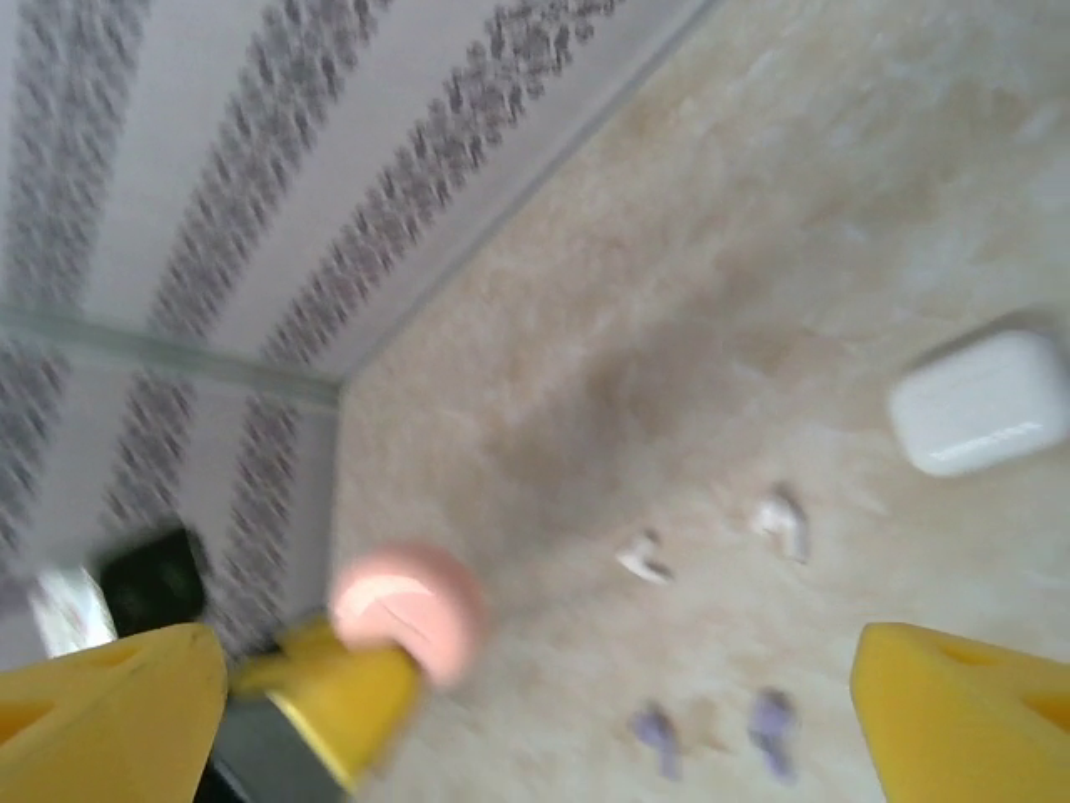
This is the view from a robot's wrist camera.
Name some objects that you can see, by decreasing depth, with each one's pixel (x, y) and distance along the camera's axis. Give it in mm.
- purple earbud: [652, 726]; 343 mm
- white earbud: [778, 517]; 307 mm
- purple earbud: [773, 718]; 293 mm

